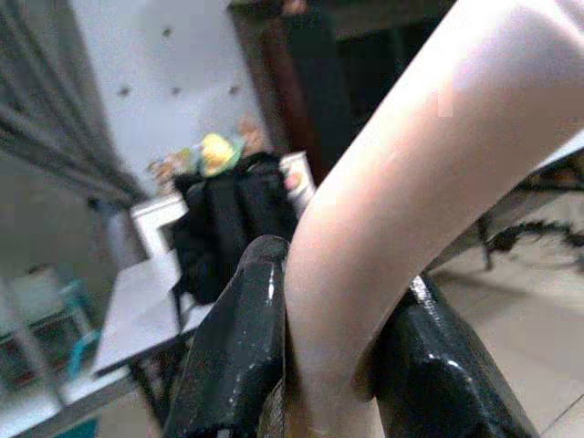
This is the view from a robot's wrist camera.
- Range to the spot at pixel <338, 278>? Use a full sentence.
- The estimated depth of the spot at pixel <338, 278> from the camera is 0.059 m.
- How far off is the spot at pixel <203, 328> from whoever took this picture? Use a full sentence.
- Looking through the camera, the spot at pixel <203, 328> is about 0.061 m away.
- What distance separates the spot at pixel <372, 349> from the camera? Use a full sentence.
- From where the picture was taken, the spot at pixel <372, 349> is about 0.065 m away.
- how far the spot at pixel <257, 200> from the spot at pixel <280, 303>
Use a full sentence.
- Measured in 3D, the distance from the spot at pixel <257, 200> to the spot at pixel <280, 303> is 0.497 m.
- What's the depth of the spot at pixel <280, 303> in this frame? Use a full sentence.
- From the viewpoint of this photo, the spot at pixel <280, 303> is 0.063 m away.
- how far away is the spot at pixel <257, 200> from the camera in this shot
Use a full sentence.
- The camera sees the spot at pixel <257, 200> at a depth of 0.556 m.
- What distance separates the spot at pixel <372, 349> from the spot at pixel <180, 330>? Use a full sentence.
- The segment joining the spot at pixel <372, 349> and the spot at pixel <180, 330> has a length of 0.627 m.
